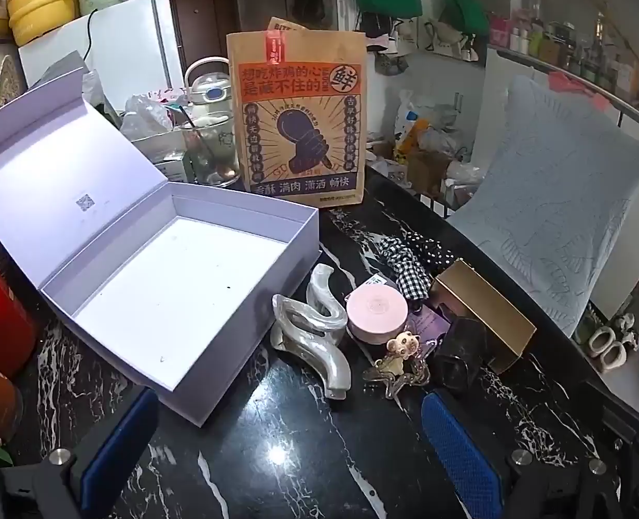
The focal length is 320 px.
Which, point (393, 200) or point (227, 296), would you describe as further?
point (393, 200)

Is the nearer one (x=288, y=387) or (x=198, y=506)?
(x=198, y=506)

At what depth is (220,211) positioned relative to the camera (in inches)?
14.95

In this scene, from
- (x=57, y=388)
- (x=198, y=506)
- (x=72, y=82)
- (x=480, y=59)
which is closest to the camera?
(x=198, y=506)

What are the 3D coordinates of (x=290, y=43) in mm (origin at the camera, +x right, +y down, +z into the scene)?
(-24, -231, 280)

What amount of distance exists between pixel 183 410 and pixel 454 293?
0.761 feet

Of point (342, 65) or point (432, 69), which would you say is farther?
point (432, 69)

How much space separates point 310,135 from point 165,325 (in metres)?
0.263

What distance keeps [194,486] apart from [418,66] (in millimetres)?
2482

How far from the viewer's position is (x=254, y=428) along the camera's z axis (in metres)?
0.209

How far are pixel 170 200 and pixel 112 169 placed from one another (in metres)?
0.094

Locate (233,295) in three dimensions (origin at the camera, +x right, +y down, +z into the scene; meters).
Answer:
(-0.085, 0.035, 0.305)

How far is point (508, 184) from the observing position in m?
0.727

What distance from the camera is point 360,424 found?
0.212 meters

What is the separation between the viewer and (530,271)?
0.685m

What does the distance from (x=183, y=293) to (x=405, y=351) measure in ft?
0.736

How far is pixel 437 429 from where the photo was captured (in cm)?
9.2

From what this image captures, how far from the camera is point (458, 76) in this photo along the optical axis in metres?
1.800

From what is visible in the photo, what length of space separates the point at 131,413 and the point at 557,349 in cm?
35.9

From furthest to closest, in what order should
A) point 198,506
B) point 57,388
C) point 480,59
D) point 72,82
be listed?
point 480,59
point 72,82
point 57,388
point 198,506

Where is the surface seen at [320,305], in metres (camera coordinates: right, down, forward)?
(0.001, 0.038, 0.267)

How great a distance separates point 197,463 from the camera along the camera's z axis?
0.601 ft

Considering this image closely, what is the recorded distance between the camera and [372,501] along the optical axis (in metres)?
0.167
